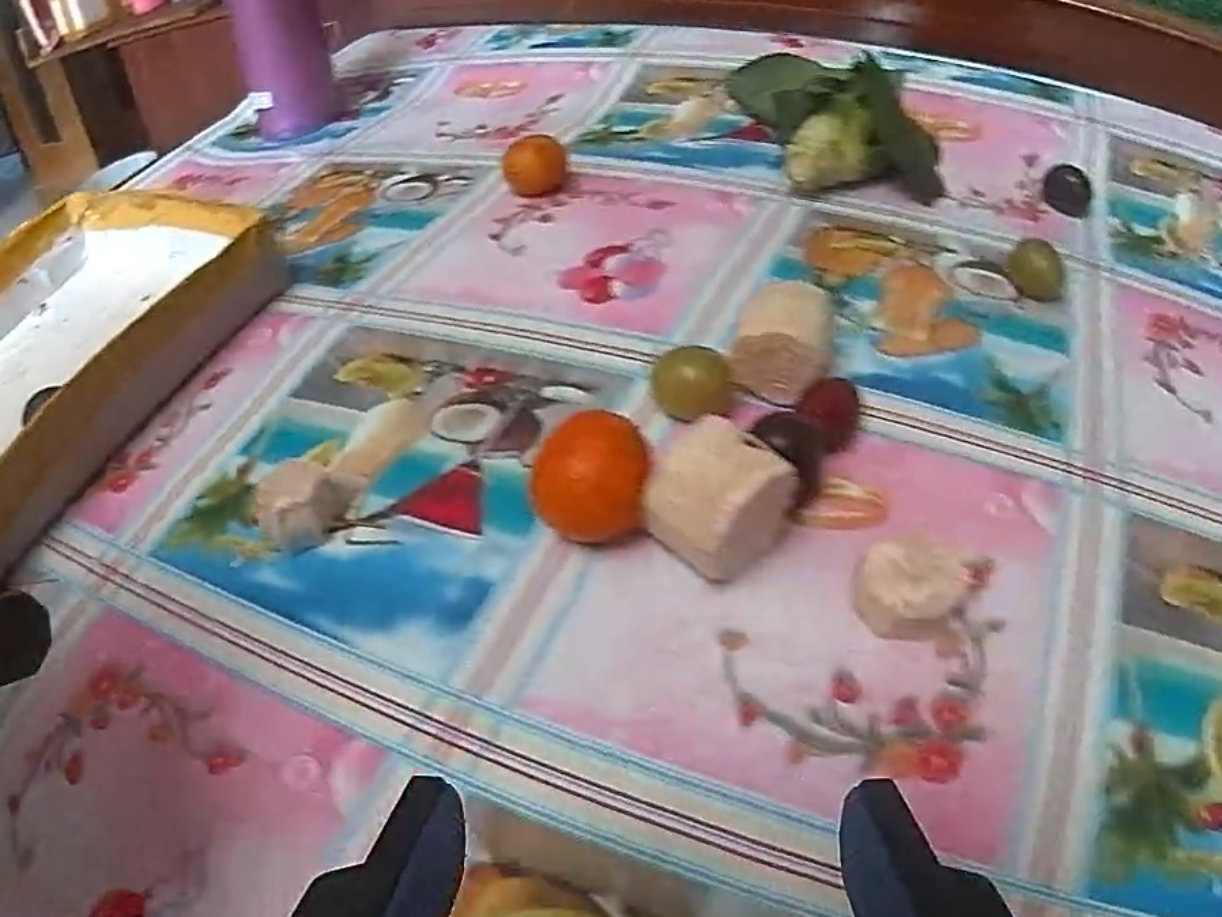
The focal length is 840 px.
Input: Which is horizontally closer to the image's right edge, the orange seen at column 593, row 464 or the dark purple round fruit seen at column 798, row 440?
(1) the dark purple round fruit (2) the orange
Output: 1
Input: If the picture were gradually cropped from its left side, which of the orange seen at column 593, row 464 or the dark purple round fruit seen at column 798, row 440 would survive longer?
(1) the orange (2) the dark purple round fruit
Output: 2
